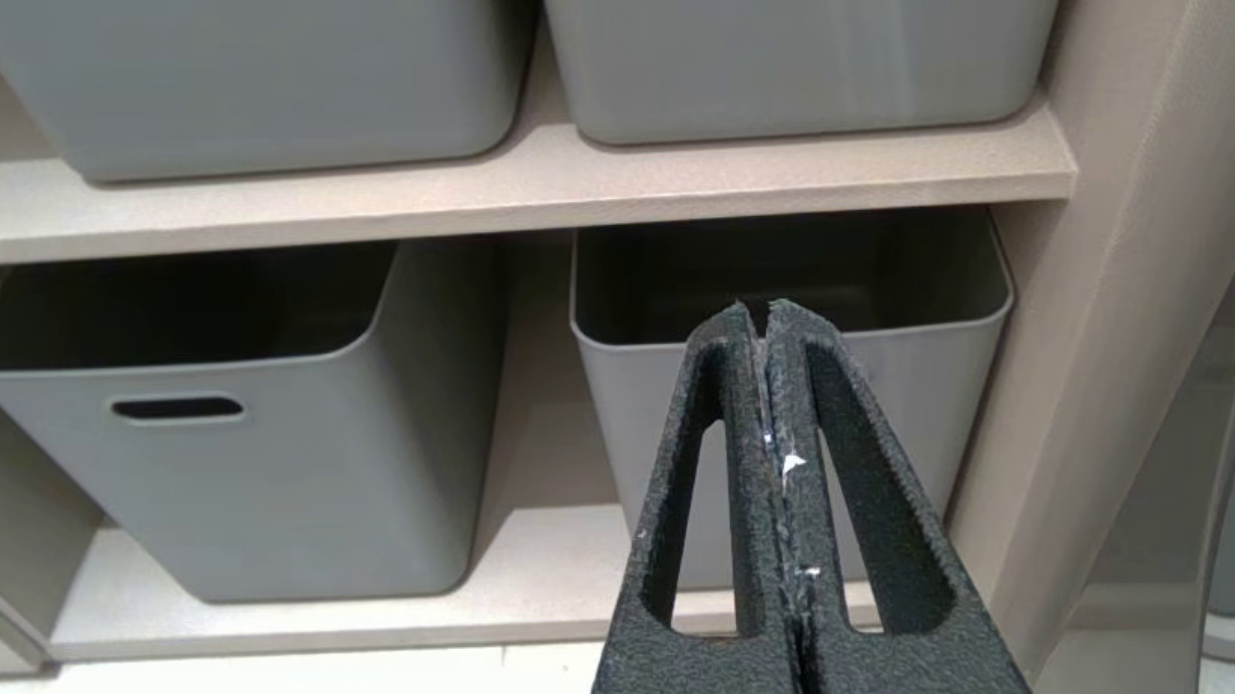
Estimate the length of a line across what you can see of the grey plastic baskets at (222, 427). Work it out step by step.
Real span ≈ 33.3 cm
Endpoints: (28, 437), (494, 415)
Apparent span = √((494 − 28)² + (437 − 415)²) = 467 px
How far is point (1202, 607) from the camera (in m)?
0.35
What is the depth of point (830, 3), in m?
0.41
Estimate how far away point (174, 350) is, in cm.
74.9
